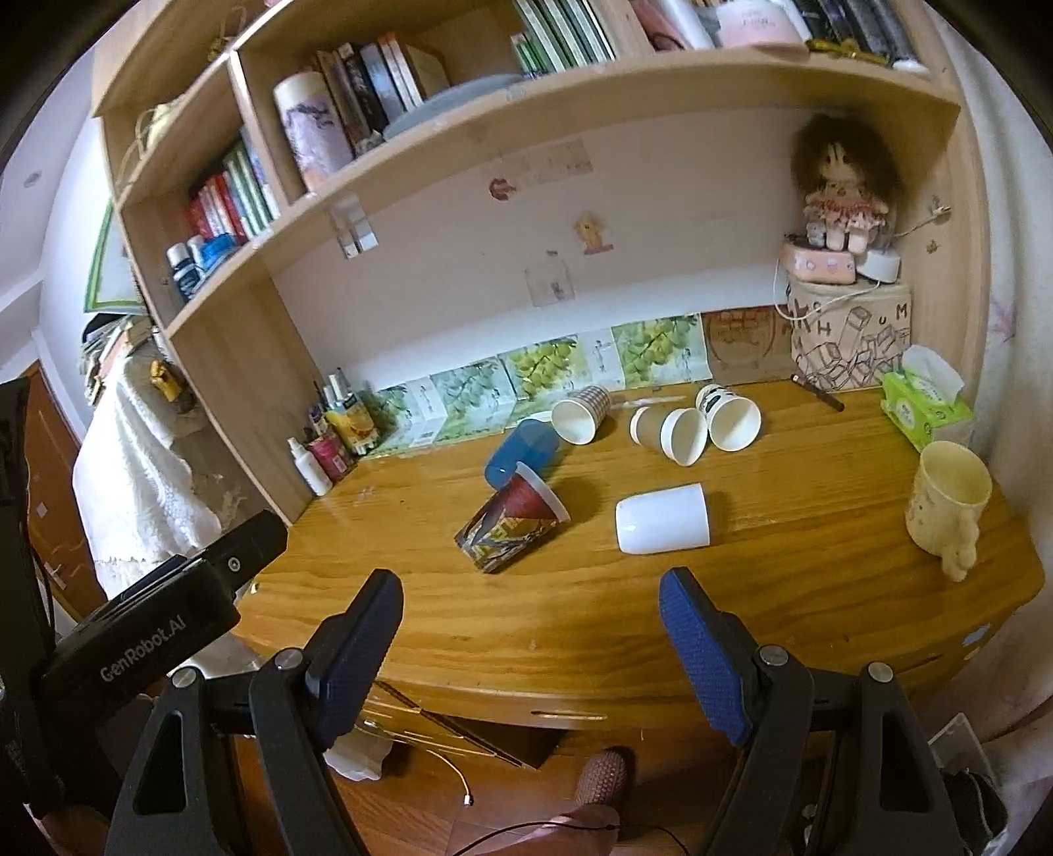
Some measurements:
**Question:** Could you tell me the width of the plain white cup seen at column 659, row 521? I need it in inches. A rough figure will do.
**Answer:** around 2 inches

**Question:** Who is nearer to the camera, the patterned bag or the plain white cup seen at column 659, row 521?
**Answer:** the plain white cup

